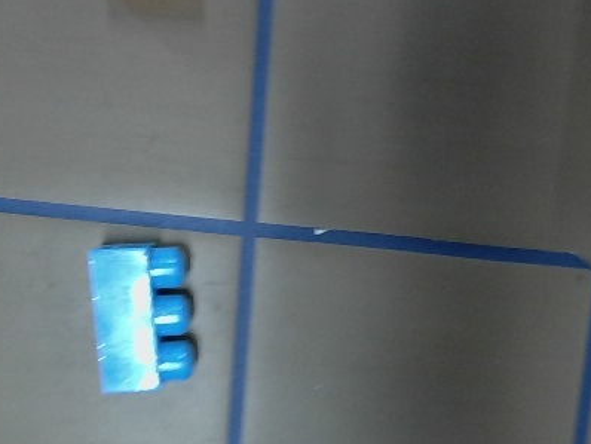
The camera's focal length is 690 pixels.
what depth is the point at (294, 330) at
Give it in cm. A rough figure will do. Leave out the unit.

47

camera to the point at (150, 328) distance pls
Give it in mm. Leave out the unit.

435

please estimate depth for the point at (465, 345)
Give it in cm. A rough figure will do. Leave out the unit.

47

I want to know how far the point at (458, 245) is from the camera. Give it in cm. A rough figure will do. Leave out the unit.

47

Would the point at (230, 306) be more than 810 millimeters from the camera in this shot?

No.

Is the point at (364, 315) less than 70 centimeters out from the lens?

Yes.

